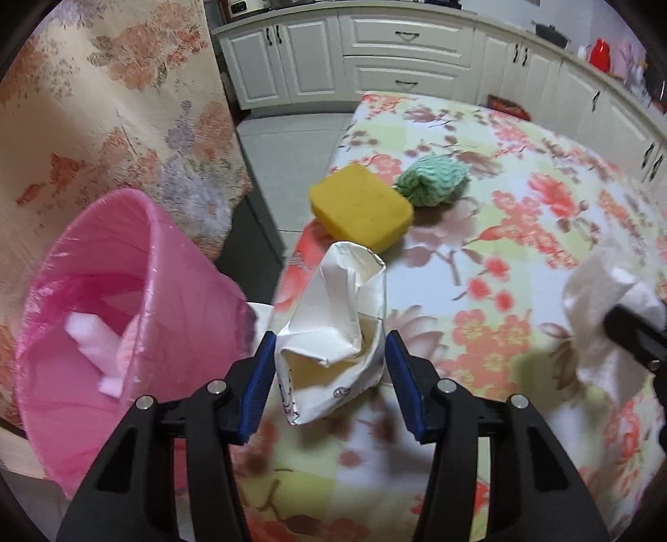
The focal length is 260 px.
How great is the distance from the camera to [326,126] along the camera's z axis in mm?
1379

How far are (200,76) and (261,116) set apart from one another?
5.058 ft

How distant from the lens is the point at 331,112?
1.46 m

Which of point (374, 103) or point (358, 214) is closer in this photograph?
point (358, 214)

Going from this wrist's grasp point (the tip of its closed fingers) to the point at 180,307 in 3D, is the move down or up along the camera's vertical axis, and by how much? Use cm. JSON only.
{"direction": "up", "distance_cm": 1.8}

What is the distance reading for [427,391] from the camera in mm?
77

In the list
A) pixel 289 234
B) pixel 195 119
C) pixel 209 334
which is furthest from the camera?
pixel 289 234

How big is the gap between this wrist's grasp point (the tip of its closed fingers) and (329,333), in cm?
3.6

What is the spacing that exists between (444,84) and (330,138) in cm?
77.4

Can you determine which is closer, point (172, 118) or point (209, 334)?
point (209, 334)

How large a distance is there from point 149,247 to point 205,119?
0.37 m

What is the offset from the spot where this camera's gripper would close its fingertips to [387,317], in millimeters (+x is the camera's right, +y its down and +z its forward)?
(35, -8, 27)

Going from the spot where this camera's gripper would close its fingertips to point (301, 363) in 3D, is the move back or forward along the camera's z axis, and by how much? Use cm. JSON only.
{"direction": "back", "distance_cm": 3.8}

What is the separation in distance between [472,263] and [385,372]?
10.0 cm

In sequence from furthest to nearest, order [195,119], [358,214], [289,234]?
[289,234], [195,119], [358,214]

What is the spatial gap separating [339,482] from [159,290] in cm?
13.9

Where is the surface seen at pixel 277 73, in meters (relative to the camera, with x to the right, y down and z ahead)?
(-0.341, -1.264, 1.222)

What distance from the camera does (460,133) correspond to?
254 millimetres

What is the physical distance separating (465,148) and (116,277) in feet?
1.39

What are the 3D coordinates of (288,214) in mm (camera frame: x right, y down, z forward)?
(-182, -251, 1043)

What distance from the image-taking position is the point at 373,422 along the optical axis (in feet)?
0.42

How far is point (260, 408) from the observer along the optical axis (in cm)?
8.3

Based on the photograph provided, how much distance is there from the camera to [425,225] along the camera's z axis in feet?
0.62

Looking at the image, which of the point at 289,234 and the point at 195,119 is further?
the point at 289,234

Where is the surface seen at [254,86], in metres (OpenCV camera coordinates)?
(-0.518, -1.257, 1.319)

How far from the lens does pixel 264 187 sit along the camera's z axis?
115.3cm

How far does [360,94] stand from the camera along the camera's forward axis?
4.234ft
